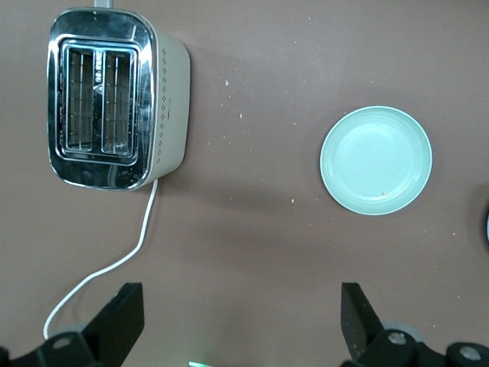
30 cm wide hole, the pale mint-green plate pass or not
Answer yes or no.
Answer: Yes
